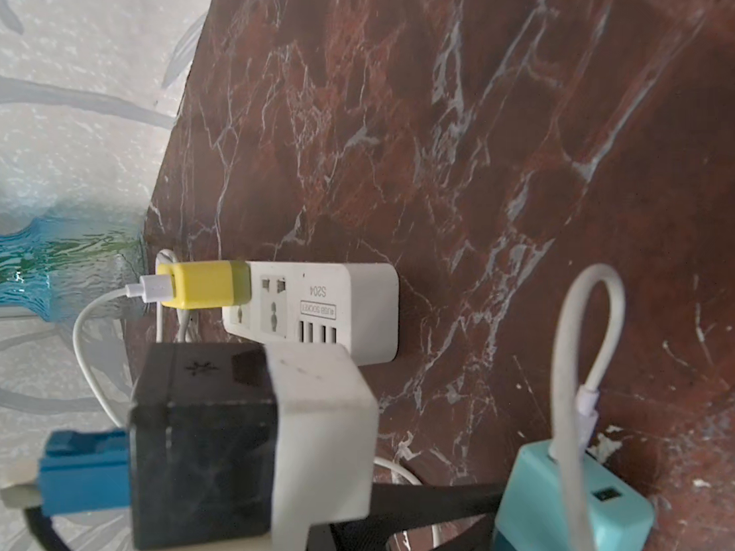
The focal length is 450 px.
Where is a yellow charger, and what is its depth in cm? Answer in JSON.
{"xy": [211, 282], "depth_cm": 27.2}
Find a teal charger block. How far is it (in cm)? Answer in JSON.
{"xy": [534, 550], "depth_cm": 14.9}
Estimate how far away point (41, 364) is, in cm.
70.1
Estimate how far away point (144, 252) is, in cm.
59.2
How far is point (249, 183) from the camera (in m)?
0.348
